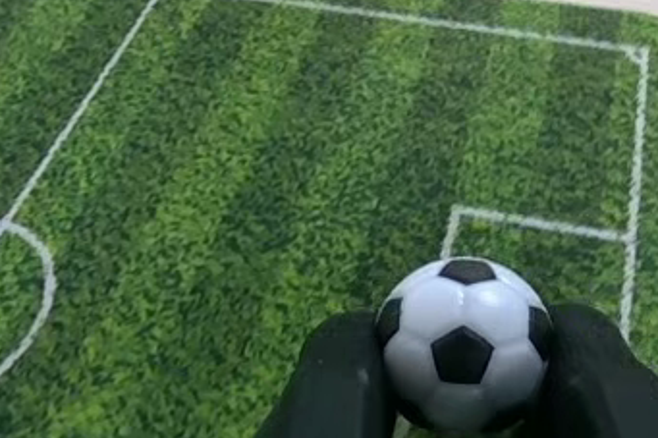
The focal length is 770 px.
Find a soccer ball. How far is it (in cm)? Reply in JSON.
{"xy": [466, 330], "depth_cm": 8.5}
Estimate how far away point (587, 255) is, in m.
0.132
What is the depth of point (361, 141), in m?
0.151
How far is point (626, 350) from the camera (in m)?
0.083
